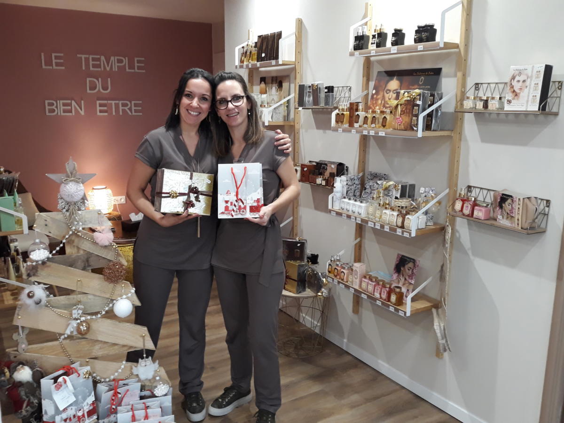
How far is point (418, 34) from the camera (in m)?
1.92
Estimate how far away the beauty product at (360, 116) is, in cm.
216.2
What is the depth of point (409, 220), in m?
1.96
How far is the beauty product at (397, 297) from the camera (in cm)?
217.5
